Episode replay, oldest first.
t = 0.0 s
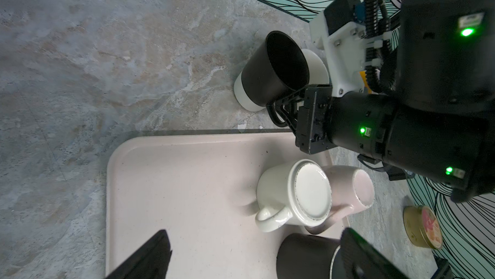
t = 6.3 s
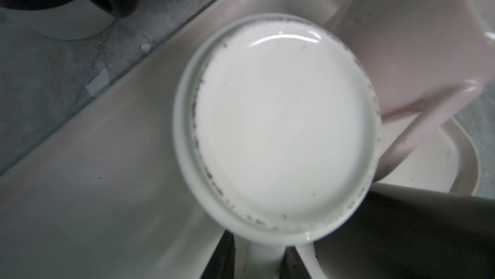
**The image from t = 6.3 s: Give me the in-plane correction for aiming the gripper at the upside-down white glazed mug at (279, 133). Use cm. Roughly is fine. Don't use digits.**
One centimetre to the right and six centimetres up.

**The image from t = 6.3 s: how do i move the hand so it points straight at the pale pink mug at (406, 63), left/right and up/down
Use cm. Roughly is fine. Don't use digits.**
Six centimetres to the right and eight centimetres up.

